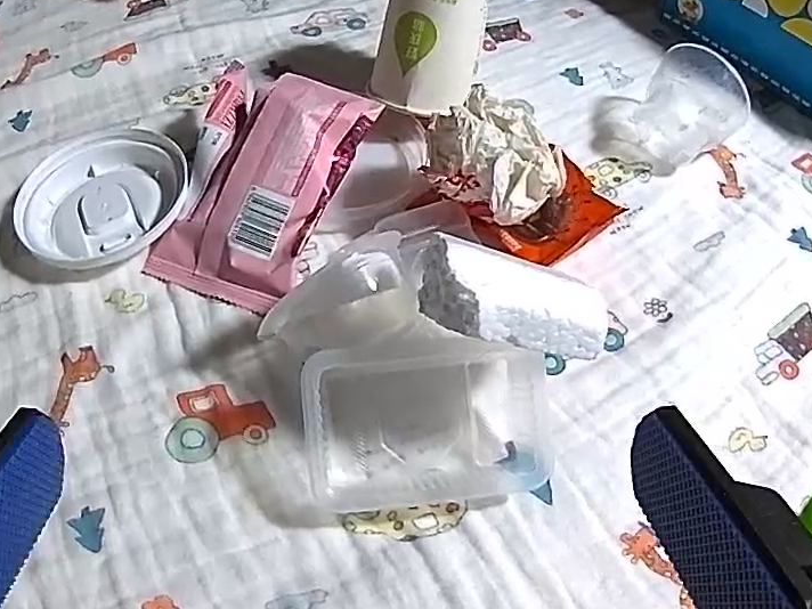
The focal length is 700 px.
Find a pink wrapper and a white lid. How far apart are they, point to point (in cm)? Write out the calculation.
Pink wrapper: pixel (281, 177), depth ≈ 33.0 cm
White lid: pixel (100, 205), depth ≈ 35.6 cm
Offset in the image plane ≈ 9.9 cm
Depth offset = 35.6 - 33.0 = 2.6 cm
Straight-line distance = √(offset in the image plane² + depth offset²) = √(9.9² + 2.6²) = 10.2 cm
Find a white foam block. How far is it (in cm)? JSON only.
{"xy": [509, 300], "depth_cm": 22.1}
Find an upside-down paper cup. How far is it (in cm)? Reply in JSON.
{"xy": [431, 26], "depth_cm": 35.9}
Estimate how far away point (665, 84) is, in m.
0.374
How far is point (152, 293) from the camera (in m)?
0.326
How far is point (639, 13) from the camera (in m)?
0.499
